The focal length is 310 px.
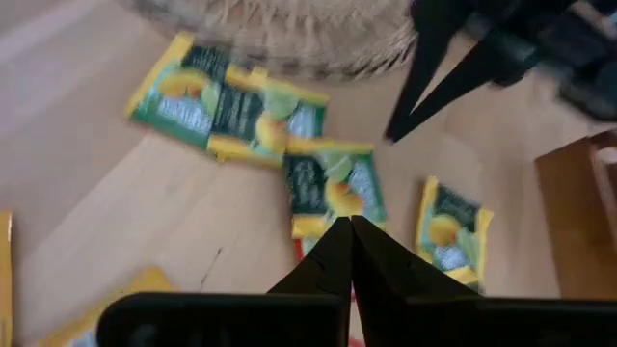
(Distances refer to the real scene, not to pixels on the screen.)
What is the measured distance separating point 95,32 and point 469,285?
0.976 ft

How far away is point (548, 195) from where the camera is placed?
0.29 m

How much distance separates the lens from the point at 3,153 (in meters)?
0.15

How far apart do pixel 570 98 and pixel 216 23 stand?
235 mm

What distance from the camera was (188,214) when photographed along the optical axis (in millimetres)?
173

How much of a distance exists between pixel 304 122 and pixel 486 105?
0.22 meters

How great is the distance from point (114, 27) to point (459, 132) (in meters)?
0.29

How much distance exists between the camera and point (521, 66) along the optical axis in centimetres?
15.8

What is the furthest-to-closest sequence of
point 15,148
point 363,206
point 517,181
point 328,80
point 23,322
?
1. point 517,181
2. point 328,80
3. point 363,206
4. point 15,148
5. point 23,322

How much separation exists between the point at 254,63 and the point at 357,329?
0.625 ft

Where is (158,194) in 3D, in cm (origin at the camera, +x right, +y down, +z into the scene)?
(-8.4, 1.0, 17.1)

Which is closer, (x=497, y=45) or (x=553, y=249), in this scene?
(x=497, y=45)

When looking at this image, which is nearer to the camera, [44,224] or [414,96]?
[44,224]

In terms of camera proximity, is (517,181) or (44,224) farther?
(517,181)

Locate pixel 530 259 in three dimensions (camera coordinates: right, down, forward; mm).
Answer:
(185, 70, 260)

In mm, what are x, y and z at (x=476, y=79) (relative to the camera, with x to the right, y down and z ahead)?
(90, -53, 169)

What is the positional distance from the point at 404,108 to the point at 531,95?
27.5cm

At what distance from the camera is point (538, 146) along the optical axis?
0.33 m

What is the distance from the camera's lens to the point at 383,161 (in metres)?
0.24

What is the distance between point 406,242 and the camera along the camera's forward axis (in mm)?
220

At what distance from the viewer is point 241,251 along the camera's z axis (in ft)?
0.58

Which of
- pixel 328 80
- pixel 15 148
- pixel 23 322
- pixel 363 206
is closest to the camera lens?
pixel 23 322

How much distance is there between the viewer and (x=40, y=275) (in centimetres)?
13.9
